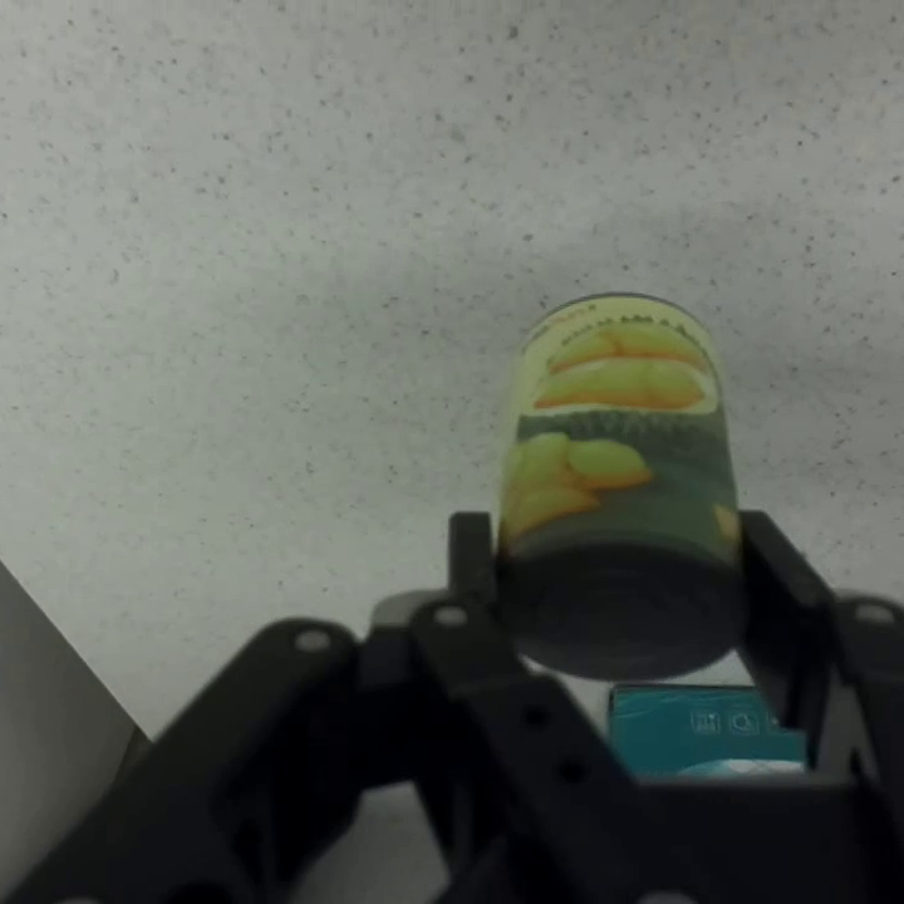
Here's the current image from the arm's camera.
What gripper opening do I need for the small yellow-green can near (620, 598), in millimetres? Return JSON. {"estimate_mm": 41}
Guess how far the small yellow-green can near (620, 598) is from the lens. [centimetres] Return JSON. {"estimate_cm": 15.0}
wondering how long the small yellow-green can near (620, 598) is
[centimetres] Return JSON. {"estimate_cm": 7.6}
